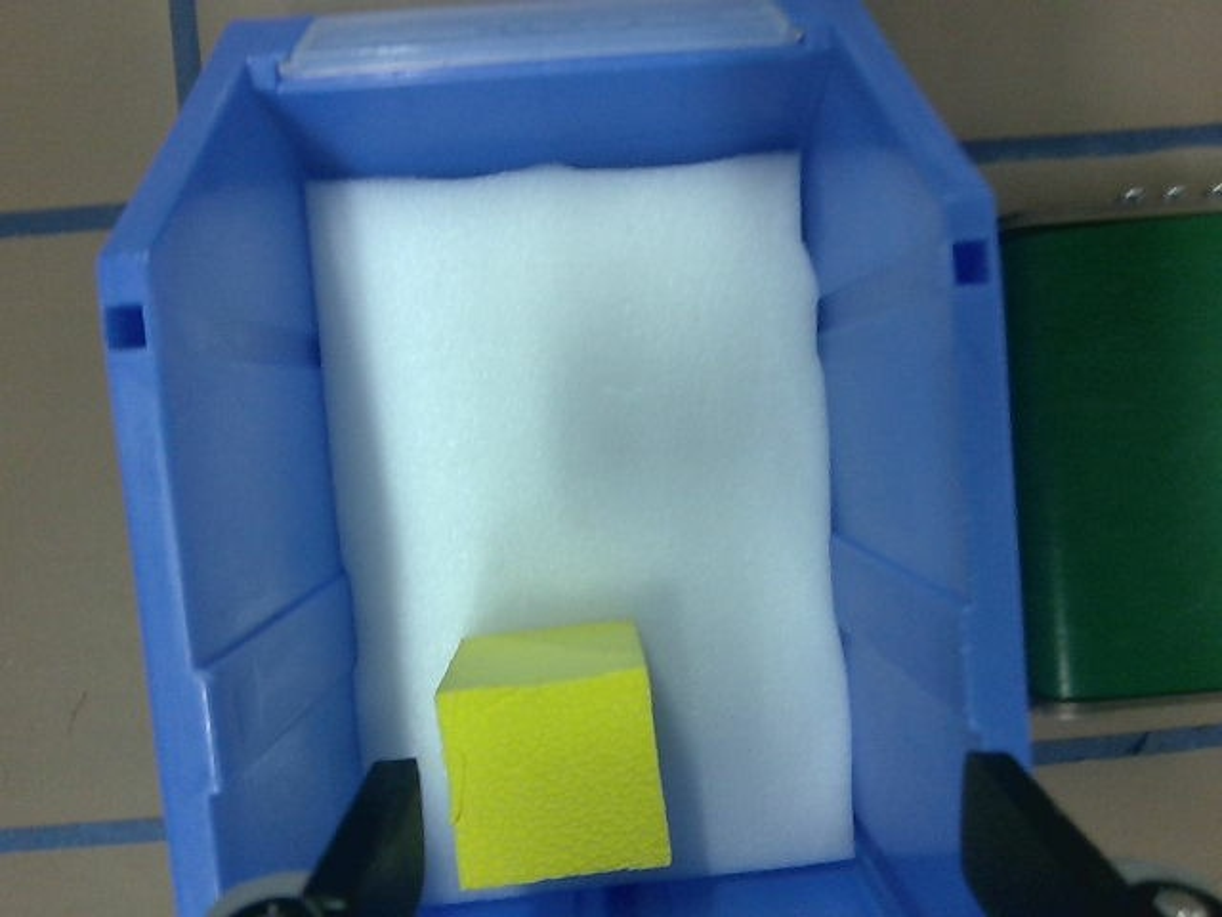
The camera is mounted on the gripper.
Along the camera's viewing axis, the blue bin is 22.4 cm out.
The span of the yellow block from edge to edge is 6.1 cm.
